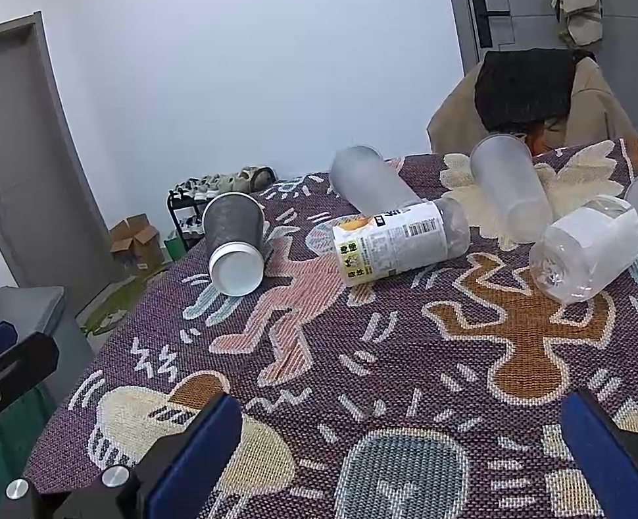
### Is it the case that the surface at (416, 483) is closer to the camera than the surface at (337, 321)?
yes

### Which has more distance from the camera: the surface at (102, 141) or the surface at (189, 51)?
the surface at (102, 141)

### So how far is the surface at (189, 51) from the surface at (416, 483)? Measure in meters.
2.246 meters

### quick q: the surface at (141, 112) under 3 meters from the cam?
yes

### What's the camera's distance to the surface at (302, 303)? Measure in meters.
0.410 meters

